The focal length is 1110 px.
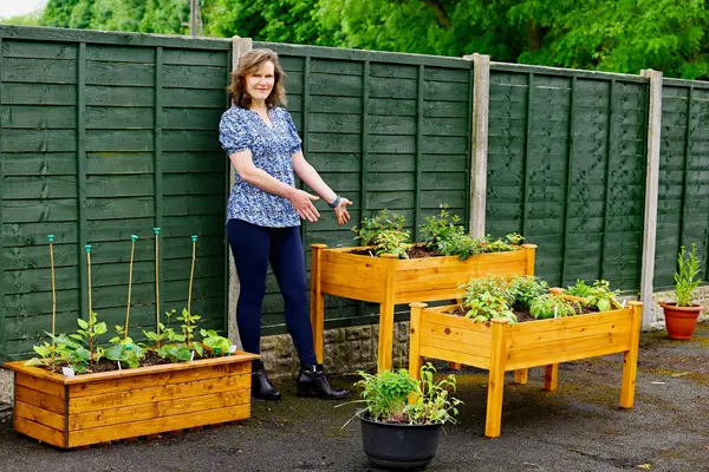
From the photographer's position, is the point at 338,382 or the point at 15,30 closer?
the point at 15,30

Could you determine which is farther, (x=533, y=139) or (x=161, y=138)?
(x=533, y=139)

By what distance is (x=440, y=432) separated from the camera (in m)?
5.92

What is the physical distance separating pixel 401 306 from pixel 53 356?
9.59 feet

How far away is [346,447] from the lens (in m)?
5.73

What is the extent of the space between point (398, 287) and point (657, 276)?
4063 mm

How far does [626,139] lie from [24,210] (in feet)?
17.9

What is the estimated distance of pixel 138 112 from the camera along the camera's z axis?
20.6 feet

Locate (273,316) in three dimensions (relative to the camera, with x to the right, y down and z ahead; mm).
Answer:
(-525, 525, 7172)

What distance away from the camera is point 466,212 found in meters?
8.16

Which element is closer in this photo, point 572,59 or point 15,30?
point 15,30

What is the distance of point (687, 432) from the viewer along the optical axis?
636 cm

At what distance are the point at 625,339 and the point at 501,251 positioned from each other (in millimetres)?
1135

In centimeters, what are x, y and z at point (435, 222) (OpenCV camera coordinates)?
(55, -9, 749)

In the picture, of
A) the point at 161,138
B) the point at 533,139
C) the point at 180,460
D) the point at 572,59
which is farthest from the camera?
the point at 572,59

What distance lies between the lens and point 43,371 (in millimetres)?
5516

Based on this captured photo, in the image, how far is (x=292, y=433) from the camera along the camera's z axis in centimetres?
596

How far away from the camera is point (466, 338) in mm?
6039

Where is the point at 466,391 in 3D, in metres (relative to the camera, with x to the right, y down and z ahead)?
(0.72, 1.01, 7.16)

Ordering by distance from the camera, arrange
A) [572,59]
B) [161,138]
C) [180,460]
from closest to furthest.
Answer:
[180,460]
[161,138]
[572,59]

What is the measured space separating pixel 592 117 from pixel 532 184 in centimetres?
93

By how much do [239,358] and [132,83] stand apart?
65.4 inches

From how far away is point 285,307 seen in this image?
6.73m
